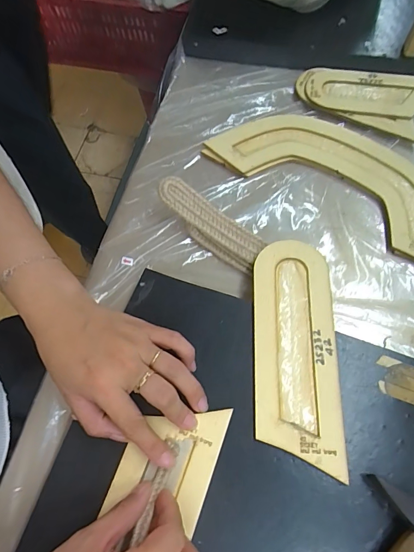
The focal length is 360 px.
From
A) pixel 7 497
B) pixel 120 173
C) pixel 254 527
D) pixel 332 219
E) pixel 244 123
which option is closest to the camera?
pixel 254 527

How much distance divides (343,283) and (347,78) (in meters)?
0.273

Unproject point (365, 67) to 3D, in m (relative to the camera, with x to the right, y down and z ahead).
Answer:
(0.195, -0.255, 0.466)

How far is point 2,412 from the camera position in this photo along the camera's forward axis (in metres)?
0.304

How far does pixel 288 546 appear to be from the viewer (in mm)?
248

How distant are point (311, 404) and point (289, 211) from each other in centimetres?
20.3

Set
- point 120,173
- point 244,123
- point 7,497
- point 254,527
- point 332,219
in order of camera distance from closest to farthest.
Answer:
point 254,527 < point 7,497 < point 332,219 < point 244,123 < point 120,173

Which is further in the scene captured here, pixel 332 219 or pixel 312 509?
pixel 332 219

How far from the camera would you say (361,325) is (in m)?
0.338

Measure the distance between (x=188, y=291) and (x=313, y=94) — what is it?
292 mm

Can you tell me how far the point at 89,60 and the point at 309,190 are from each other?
2.913 ft

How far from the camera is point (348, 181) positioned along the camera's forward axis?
1.345 feet

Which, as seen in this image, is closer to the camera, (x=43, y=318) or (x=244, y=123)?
(x=43, y=318)

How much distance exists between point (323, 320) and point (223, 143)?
23.8 cm

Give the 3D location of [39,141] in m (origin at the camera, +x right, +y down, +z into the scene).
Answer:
(-0.311, -0.248, 0.692)

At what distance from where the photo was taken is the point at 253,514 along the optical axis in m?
0.258

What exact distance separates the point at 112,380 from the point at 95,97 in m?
1.306

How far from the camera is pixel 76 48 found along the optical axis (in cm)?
98.6

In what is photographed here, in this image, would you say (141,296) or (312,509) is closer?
(312,509)

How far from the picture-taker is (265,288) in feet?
1.080

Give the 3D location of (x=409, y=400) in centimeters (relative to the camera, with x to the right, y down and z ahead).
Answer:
(16.6, 10.2, 28.9)

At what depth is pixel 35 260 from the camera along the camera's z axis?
0.293 meters

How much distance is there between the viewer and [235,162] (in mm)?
423
